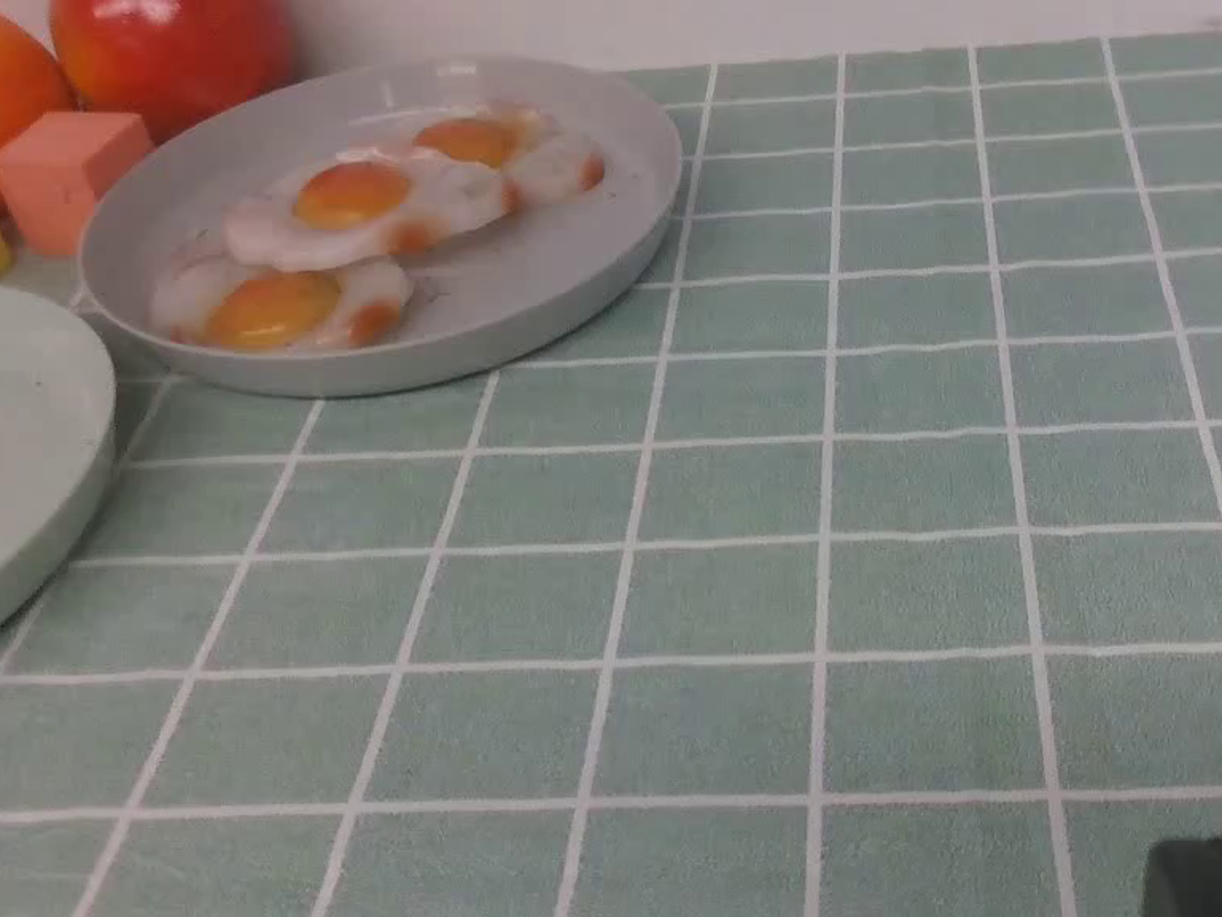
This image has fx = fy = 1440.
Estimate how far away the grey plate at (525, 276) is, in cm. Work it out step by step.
Real span ≈ 18.8 cm
Opposite edges: (83, 279), (678, 180)
Span in the image = sqrt((678 - 83)^2 + (279 - 180)^2) = 603 px
Distance = focal length * real span / span in the image = 1440 * 18.8 / 603 = 44.9 cm
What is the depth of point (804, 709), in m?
0.316
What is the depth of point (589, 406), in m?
0.407
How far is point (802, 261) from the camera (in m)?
0.452
